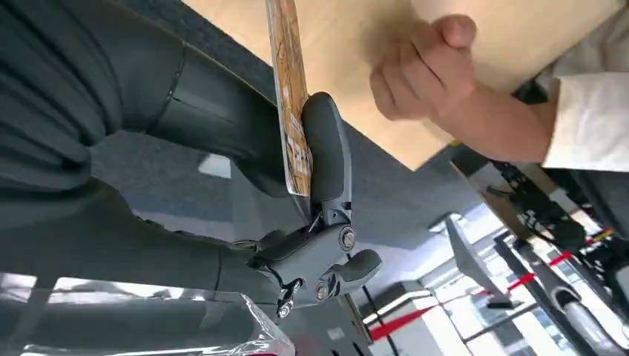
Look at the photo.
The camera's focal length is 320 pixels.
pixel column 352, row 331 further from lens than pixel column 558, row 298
No
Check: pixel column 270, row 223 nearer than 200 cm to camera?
Yes
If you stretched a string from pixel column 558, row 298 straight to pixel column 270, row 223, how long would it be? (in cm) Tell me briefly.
Estimated: 129.6 cm.
